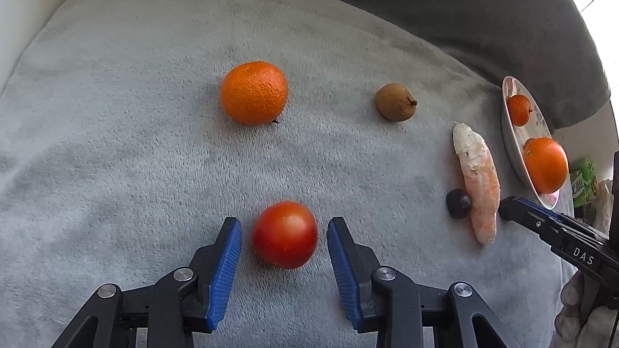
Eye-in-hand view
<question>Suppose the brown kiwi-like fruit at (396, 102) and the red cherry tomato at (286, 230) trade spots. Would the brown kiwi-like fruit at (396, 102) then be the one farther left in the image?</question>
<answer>yes</answer>
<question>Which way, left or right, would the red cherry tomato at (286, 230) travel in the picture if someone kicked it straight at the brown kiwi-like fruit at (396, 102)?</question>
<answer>right</answer>
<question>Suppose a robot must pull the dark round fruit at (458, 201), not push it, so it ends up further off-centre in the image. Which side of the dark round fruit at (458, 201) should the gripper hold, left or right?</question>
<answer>right</answer>
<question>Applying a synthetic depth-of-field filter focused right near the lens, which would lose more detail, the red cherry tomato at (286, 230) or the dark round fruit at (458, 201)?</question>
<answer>the dark round fruit</answer>
